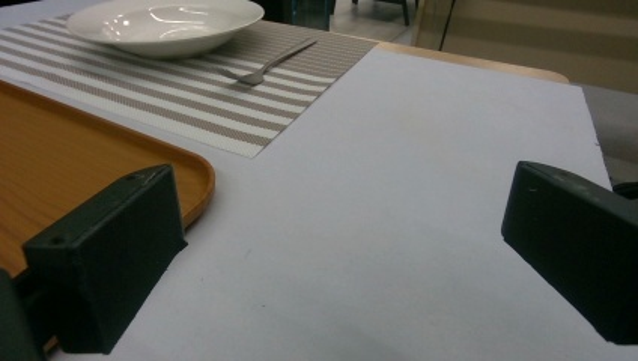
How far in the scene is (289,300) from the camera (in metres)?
0.15

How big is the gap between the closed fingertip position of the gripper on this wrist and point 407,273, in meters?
0.07

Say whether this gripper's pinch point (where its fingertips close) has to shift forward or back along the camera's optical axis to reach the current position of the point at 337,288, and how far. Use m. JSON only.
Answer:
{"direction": "forward", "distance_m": 0.039}

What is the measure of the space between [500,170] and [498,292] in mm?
102

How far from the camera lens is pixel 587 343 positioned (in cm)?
13.4

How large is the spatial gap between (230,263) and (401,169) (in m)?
0.13

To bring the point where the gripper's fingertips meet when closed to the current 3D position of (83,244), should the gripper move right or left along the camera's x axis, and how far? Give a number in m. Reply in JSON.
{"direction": "left", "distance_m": 0.048}

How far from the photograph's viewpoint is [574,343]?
13.3 cm

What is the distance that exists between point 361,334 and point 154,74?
0.32 meters

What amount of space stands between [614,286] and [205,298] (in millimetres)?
140

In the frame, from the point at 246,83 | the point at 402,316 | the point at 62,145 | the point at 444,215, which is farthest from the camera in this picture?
the point at 246,83

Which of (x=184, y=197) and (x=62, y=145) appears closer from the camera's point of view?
(x=184, y=197)

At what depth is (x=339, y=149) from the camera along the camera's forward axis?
0.784 feet

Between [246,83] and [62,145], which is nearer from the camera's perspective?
[62,145]

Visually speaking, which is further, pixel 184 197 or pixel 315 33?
pixel 315 33

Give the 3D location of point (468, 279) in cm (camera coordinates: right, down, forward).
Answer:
(7.2, 4.8, 15.7)

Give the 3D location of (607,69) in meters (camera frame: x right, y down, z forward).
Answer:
(1.092, -0.418, 1.230)

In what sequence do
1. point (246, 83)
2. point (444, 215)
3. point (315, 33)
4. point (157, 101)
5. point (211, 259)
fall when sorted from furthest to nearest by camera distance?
point (315, 33)
point (246, 83)
point (157, 101)
point (444, 215)
point (211, 259)

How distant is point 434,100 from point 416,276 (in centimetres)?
20.2

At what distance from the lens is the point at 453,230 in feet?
0.59

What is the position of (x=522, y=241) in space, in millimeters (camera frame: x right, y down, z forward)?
(54, 16, 85)

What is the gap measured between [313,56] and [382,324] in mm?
325

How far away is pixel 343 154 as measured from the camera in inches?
9.23

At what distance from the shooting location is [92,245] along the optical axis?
56mm

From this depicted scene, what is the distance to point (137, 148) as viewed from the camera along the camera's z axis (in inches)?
8.77

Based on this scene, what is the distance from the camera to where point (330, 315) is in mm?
141

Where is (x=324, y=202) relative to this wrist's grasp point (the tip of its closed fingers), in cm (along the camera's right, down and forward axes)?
(-0.5, 0.7, 8.4)
